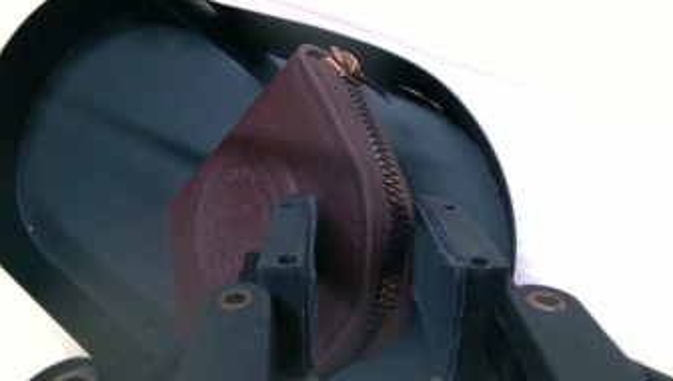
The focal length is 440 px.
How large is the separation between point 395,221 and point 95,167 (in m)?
0.190

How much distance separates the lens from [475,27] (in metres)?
0.168

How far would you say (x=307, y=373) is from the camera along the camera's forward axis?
0.076 meters

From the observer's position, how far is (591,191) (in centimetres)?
13.9

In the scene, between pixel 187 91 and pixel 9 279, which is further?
pixel 9 279

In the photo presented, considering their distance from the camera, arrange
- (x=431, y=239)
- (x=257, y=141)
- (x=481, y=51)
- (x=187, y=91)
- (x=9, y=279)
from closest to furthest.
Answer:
1. (x=431, y=239)
2. (x=257, y=141)
3. (x=481, y=51)
4. (x=187, y=91)
5. (x=9, y=279)

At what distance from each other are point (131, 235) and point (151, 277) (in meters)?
0.026

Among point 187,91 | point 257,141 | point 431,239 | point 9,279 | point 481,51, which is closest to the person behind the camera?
point 431,239

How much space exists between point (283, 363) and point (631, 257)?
0.113 metres

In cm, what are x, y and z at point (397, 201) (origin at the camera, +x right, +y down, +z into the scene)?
(1.5, 0.3, 11.1)

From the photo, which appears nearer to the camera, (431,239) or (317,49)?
(431,239)

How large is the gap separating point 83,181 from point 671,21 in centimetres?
26.5

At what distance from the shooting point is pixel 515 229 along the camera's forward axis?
13.3cm

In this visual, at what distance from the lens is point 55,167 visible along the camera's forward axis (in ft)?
0.804

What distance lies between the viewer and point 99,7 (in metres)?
0.239

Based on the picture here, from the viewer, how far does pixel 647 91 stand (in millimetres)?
140

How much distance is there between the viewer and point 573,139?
0.476 ft

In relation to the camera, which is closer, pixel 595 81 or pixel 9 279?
pixel 595 81

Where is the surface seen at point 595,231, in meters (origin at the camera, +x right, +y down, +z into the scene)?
(0.080, 0.013, 0.136)

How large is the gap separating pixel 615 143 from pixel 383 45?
0.092 metres

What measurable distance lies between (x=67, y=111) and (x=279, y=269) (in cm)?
23.9

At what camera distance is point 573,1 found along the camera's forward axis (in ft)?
0.511

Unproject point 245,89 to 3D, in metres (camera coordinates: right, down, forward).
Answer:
(-0.042, -0.046, 0.201)
